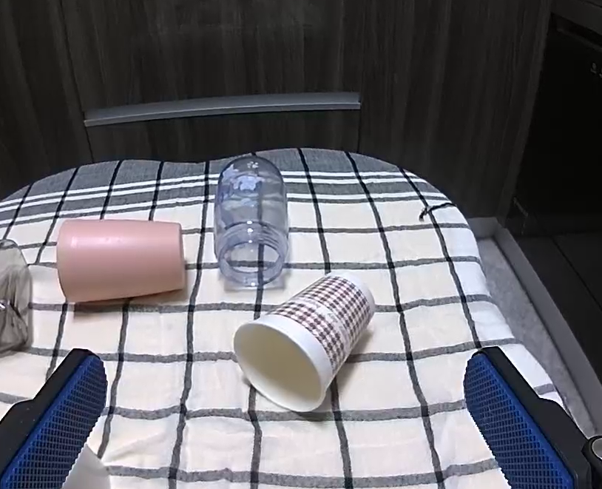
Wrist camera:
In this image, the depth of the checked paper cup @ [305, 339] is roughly 11 in.
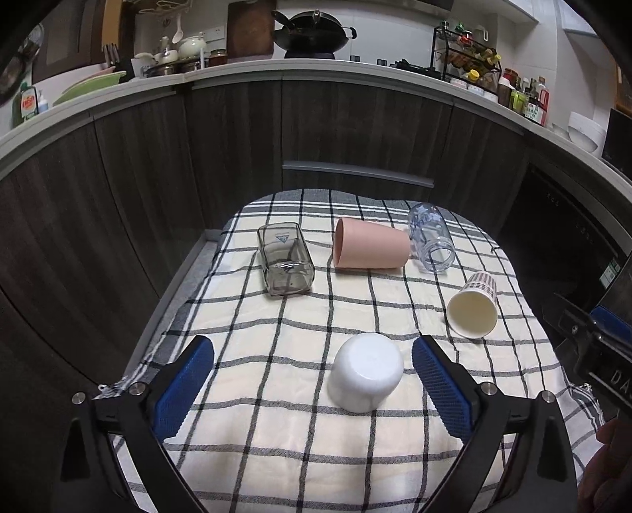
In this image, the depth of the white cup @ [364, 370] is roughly 7 in.
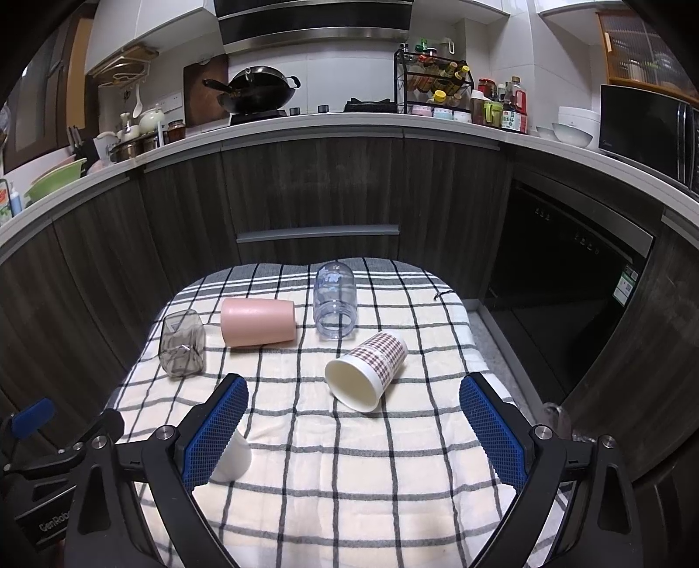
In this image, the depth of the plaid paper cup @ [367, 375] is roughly 10 in.
